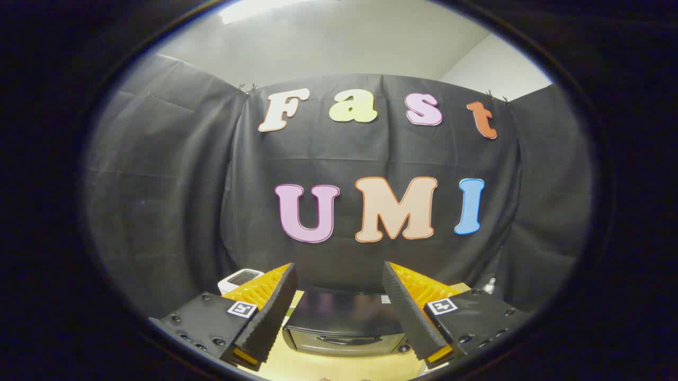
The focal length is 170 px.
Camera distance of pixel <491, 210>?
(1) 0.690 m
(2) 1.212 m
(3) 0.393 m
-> 1
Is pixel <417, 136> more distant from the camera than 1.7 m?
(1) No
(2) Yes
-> 1
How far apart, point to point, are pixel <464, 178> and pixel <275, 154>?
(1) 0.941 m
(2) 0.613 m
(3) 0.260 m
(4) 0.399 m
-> 1
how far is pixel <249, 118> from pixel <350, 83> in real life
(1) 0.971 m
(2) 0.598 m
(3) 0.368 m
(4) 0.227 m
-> 2
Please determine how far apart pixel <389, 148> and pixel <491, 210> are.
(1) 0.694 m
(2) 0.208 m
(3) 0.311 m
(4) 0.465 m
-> 1
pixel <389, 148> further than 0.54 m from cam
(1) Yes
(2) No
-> 1
